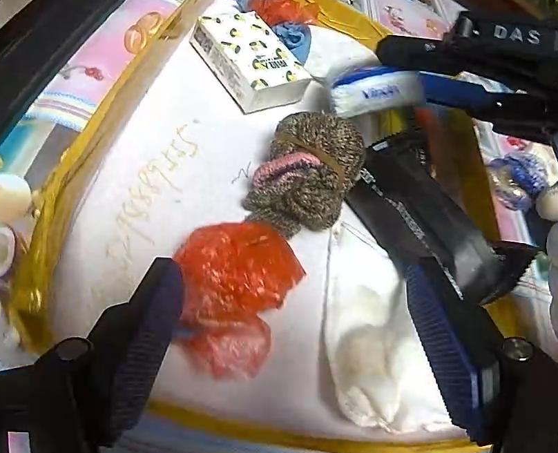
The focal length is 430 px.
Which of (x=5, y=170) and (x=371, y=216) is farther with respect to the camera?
(x=371, y=216)

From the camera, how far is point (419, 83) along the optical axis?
24.3cm

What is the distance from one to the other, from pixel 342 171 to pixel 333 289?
0.060 metres

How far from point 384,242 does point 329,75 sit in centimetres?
13.4

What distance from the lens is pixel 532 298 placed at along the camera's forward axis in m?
0.289

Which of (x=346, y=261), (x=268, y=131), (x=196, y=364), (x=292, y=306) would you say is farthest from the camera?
(x=268, y=131)

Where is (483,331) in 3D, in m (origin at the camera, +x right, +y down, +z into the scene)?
(0.044, 0.025, 0.085)

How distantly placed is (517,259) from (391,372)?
92 mm

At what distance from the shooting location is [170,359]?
0.165 meters

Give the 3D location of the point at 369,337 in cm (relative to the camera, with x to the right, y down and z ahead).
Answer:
(4.2, 5.3, 19.3)

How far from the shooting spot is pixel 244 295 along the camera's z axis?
0.522ft

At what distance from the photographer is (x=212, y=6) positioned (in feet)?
0.972

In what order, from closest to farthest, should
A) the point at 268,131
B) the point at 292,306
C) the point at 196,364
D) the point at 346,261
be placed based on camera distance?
the point at 196,364 → the point at 292,306 → the point at 346,261 → the point at 268,131

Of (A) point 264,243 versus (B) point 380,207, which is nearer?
(A) point 264,243

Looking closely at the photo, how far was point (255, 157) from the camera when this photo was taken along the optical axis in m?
0.239

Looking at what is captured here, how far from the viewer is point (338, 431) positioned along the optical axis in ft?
0.570

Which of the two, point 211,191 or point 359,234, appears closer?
point 211,191

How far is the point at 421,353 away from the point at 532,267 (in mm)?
197

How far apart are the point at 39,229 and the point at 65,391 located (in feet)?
0.253

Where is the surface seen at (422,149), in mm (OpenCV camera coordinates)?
(88, -46, 250)

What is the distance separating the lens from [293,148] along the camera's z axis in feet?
0.696

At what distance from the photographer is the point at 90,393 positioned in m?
0.073

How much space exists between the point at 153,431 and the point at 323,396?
0.076m
